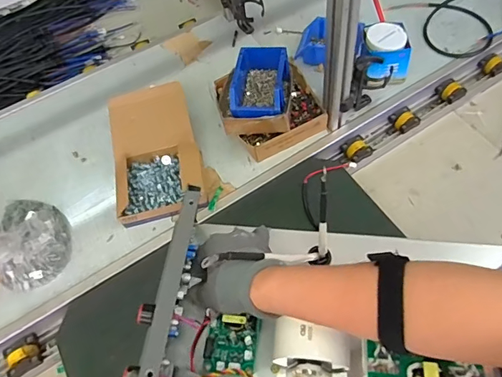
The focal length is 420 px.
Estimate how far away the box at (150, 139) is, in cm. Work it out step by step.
Opposite edges: (135, 90), (166, 216)
Real size ≈ 26.6 cm
Apparent size = sqrt((166 - 135)^2 + (216 - 90)^2) = 130 px
Distance = focal length * real size / apparent size = 420 * 26.6 / 130 = 85.9 cm
